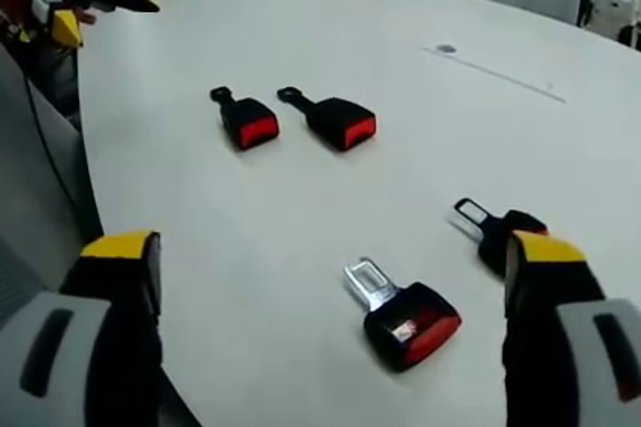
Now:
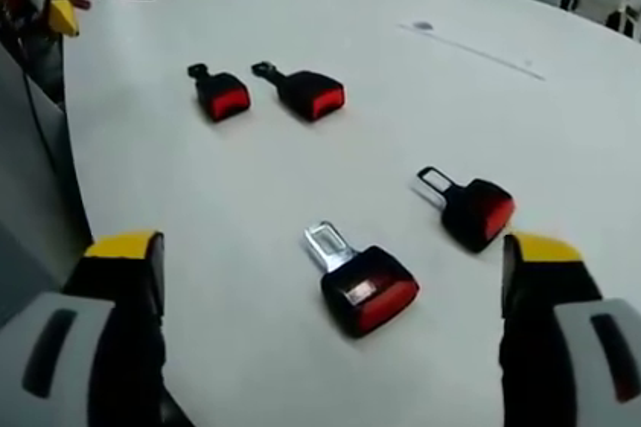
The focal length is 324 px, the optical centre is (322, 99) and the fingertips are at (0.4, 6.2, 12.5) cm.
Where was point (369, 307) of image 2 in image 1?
[415, 343]
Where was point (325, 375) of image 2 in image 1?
[369, 410]
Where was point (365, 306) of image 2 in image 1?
[412, 343]
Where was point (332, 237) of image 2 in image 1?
[373, 274]
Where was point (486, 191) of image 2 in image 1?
[522, 222]
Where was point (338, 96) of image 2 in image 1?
[370, 126]
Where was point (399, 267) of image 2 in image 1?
[443, 303]
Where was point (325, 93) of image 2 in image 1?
[356, 123]
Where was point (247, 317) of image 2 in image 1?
[287, 355]
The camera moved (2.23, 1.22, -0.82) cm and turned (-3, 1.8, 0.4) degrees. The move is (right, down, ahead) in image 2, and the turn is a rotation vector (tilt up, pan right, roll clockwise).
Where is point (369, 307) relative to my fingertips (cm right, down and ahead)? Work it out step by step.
Match in image 1: (415, 343)
Lens distortion: too large to triangulate
Depth by eye ≈ 15.4 cm
Right of the camera ≈ 2.6 cm
Down from the camera ≈ 11.7 cm
Offset = (right, down, depth) - fingertips = (2.6, 11.7, 15.4) - (0.4, 6.2, 12.5) = (2.2, 5.5, 2.9) cm
Would the fingertips close on that exact spot? no
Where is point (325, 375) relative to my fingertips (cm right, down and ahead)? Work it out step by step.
Match in image 1: (369, 410)
Lens distortion: too large to triangulate
Depth by eye ≈ 13.8 cm
Right of the camera ≈ 0.2 cm
Down from the camera ≈ 16.2 cm
Offset = (right, down, depth) - fingertips = (0.2, 16.2, 13.8) - (0.4, 6.2, 12.5) = (-0.2, 10.0, 1.3) cm
Would the fingertips close on that exact spot? no
